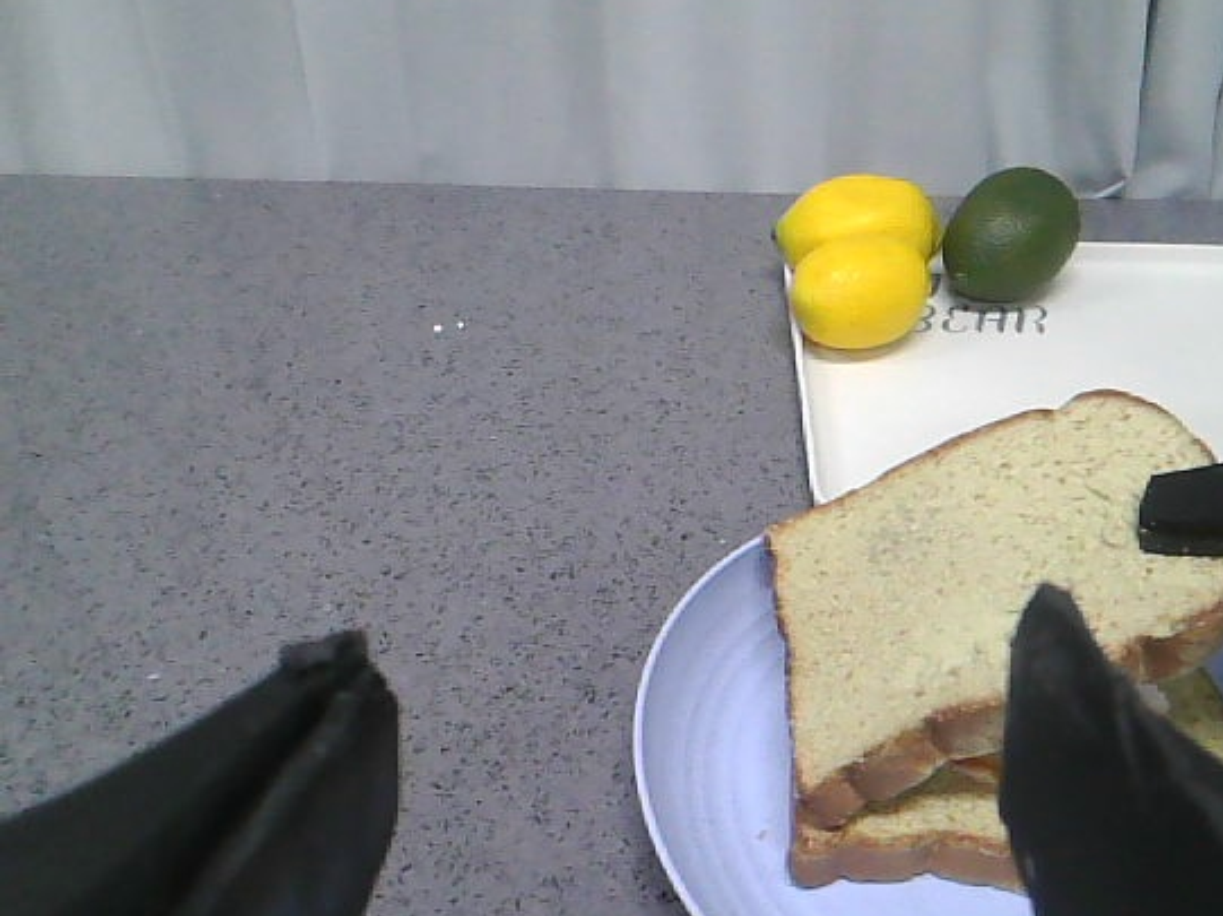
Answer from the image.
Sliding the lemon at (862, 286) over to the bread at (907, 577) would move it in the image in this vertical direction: down.
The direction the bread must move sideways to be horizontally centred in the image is left.
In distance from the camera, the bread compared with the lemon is closer.
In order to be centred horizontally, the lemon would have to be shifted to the left.
